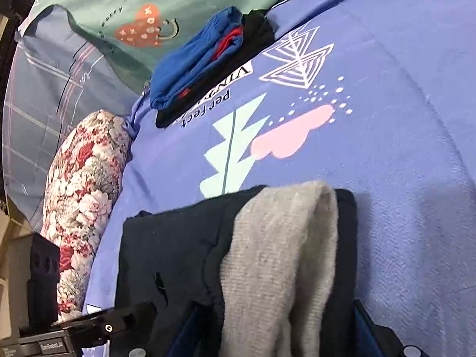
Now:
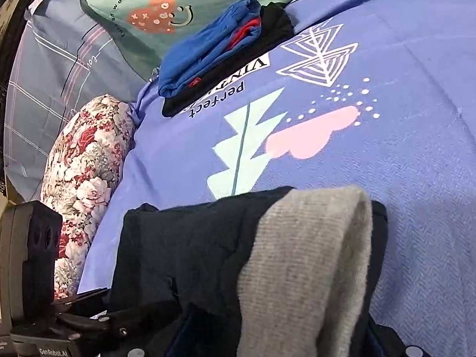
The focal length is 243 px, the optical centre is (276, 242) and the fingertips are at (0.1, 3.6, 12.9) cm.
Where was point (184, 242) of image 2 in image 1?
[173, 242]
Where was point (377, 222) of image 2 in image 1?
[344, 210]
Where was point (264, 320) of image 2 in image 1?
[243, 302]
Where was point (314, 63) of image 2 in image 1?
[293, 67]
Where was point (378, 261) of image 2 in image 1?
[349, 244]
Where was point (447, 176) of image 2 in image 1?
[417, 161]
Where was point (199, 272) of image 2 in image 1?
[187, 267]
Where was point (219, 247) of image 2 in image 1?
[203, 242]
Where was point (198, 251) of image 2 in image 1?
[185, 248]
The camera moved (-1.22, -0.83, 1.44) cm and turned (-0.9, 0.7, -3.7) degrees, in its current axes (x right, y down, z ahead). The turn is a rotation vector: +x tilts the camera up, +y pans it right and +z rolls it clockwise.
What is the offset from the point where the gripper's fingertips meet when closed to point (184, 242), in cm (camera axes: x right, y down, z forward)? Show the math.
In image 1: (173, 242)
Lens distortion: too large to triangulate
Estimated depth ≈ 12.9 cm
Right of the camera ≈ -5.2 cm
Down from the camera ≈ 0.0 cm
From the fingertips = (right, down, depth) - fingertips = (-5.2, 0.0, 12.9) - (0.1, 3.6, 12.9) = (-5.3, -3.6, 0.0) cm
Between the fingers? no
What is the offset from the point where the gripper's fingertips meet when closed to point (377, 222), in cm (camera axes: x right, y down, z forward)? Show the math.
In image 1: (344, 210)
Lens distortion: too large to triangulate
Estimated depth ≈ 11.2 cm
Right of the camera ≈ 4.9 cm
Down from the camera ≈ -1.0 cm
From the fingertips = (right, down, depth) - fingertips = (4.9, -1.0, 11.2) - (0.1, 3.6, 12.9) = (4.8, -4.6, -1.7) cm
Between the fingers? no
